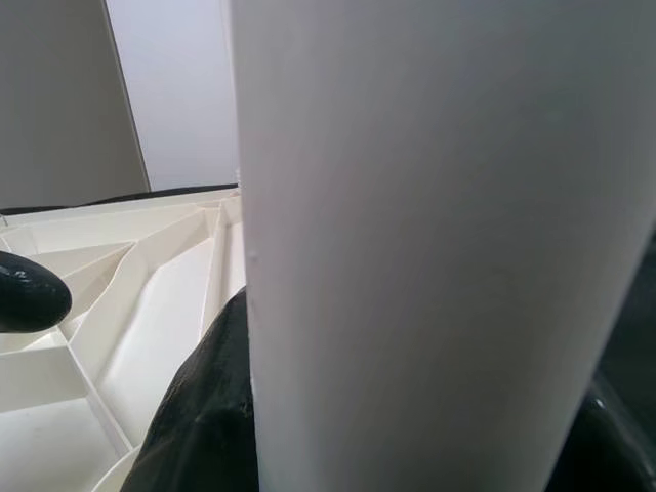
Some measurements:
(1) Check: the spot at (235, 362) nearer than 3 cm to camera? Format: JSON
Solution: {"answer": false}
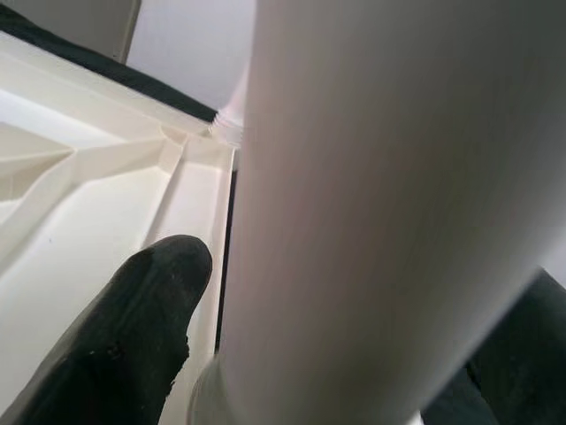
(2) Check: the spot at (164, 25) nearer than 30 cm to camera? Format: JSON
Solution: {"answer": false}
